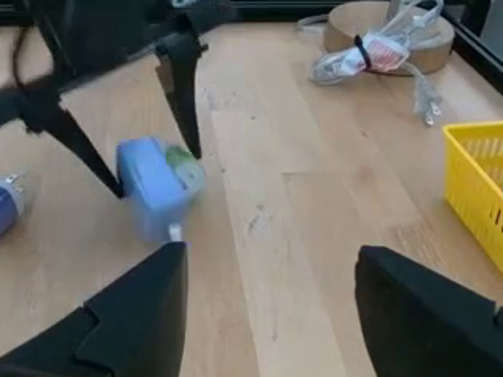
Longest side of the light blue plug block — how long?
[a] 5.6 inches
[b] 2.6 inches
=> b
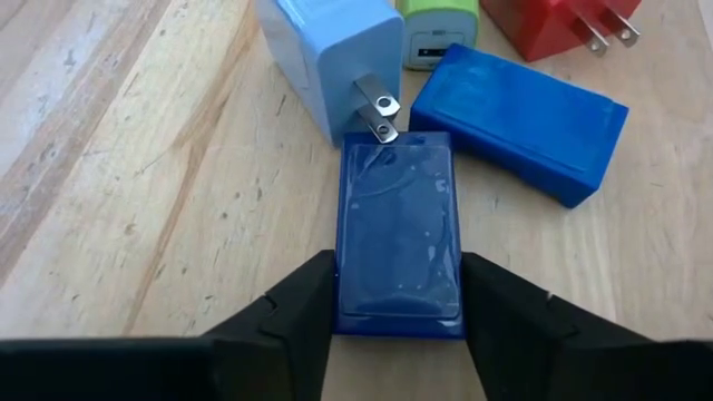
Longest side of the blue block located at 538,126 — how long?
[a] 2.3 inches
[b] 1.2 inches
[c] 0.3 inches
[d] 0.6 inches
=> a
